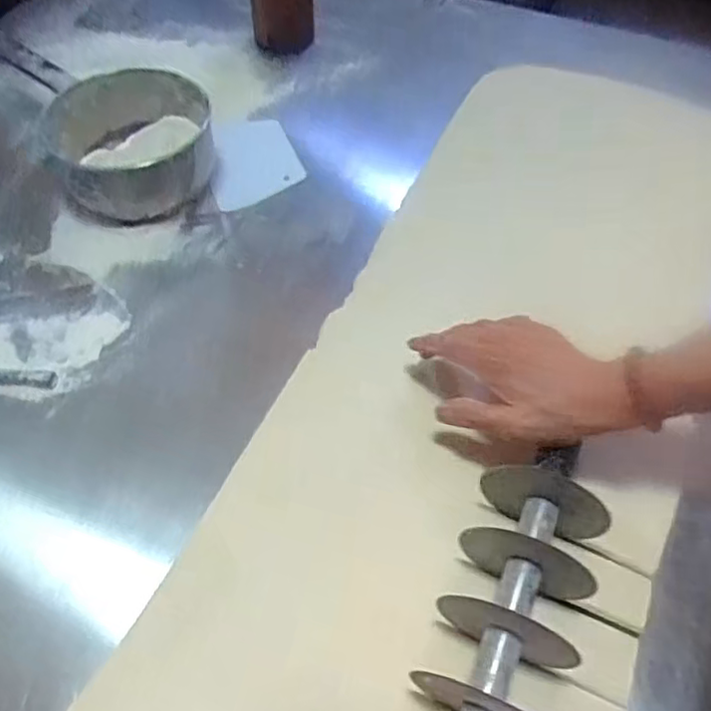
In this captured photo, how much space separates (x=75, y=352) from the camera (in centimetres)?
56.8

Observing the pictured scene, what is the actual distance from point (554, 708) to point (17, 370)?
48.0 cm

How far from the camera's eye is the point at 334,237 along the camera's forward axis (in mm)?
662

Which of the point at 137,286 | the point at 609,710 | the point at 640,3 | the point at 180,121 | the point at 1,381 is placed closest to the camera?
the point at 609,710

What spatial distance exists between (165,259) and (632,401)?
44.7cm

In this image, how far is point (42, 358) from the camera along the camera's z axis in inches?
22.20

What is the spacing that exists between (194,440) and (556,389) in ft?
1.06

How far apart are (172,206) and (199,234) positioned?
0.162 feet

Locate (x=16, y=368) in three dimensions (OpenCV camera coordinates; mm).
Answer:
(-290, 12, 551)

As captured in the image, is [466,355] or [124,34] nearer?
[466,355]

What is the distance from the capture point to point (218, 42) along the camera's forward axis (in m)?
0.85

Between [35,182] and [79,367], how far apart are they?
0.26 m

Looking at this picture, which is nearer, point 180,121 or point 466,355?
point 466,355

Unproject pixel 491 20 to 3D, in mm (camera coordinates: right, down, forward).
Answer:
(194, -478, 918)

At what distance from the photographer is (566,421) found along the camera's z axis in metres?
0.44

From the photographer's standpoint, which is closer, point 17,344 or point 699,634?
point 699,634

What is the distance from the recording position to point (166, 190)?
25.53 inches

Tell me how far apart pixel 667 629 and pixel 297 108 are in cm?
70.0

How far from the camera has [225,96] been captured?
80.4cm

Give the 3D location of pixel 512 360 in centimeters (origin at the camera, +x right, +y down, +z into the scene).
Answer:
(11.1, 0.4, 45.4)

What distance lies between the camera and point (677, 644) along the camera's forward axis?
441mm

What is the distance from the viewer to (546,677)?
0.41 metres

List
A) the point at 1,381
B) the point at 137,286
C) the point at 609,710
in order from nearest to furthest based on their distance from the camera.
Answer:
1. the point at 609,710
2. the point at 1,381
3. the point at 137,286
